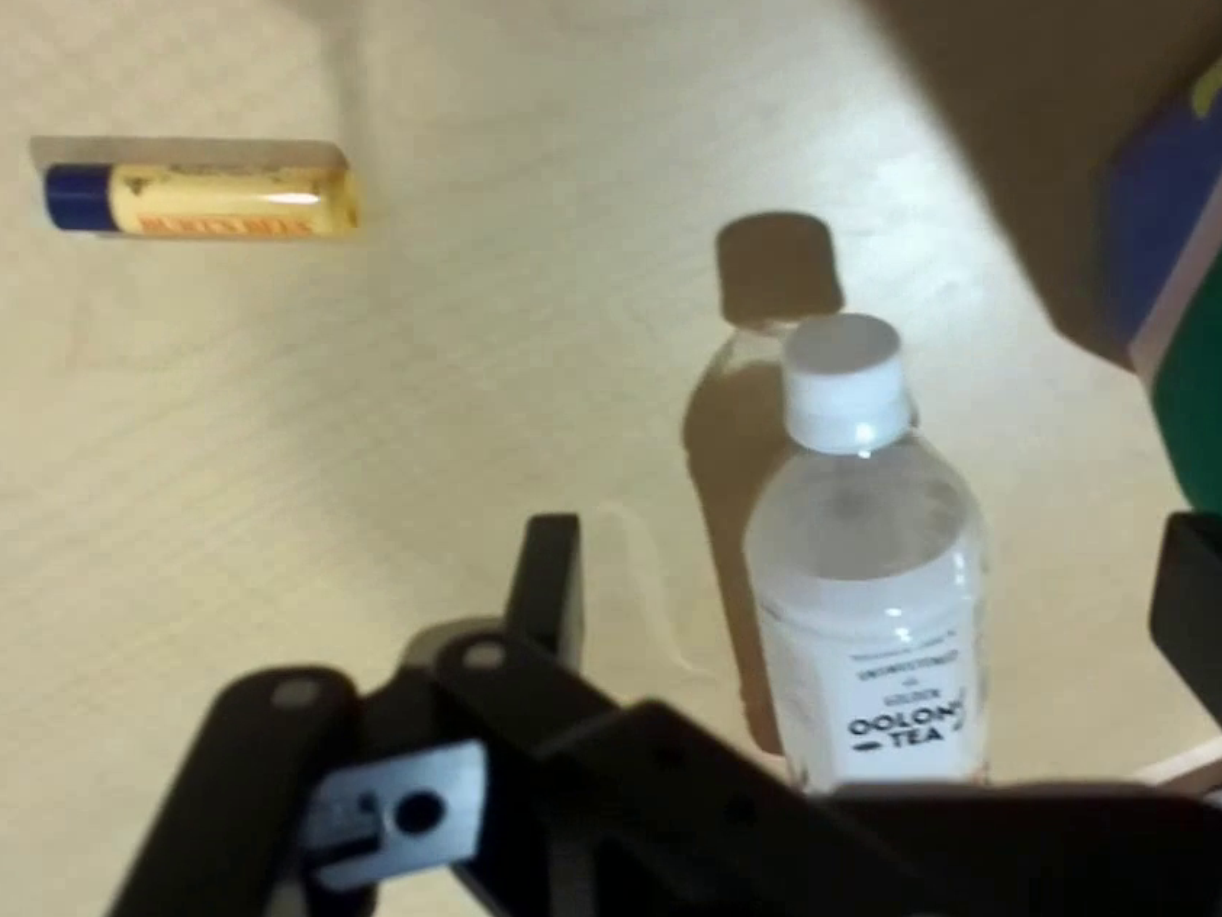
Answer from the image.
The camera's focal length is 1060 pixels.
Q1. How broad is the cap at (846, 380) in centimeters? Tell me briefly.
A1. Probably around 3.0 cm.

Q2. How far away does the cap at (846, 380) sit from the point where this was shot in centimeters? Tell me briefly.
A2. Approximately 25.4 cm.

